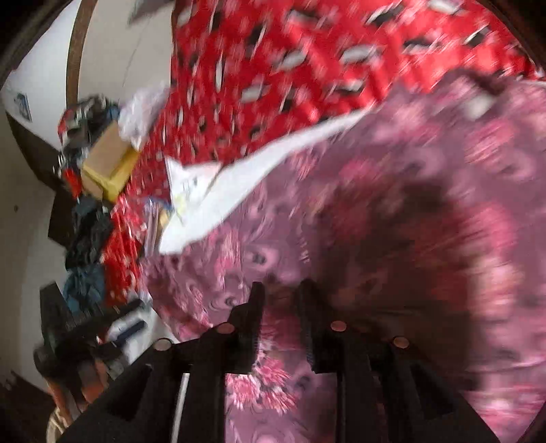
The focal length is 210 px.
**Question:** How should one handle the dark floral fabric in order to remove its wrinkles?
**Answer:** Grasp an edge and pull gently.

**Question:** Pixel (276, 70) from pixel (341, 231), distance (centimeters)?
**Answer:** approx. 23.8 cm

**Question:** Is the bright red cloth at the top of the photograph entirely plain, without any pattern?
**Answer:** No, it is patterned.

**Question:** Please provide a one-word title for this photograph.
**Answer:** Fabrics

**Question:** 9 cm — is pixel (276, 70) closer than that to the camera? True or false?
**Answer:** false

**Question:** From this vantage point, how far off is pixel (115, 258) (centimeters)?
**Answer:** approx. 60.9 cm

